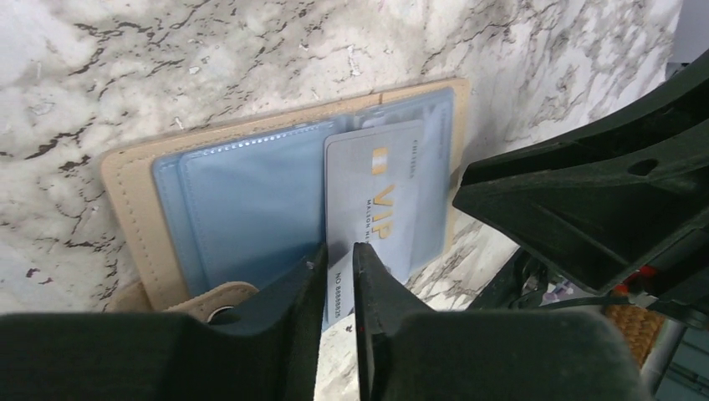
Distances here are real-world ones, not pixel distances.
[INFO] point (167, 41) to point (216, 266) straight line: 0.070 metres
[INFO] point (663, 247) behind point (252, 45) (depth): 0.029 metres
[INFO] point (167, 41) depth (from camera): 0.097 metres
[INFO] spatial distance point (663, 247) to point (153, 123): 0.187 metres
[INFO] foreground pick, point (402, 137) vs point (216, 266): point (216, 266)
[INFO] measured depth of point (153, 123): 0.101 metres
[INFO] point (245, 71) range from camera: 0.113 metres
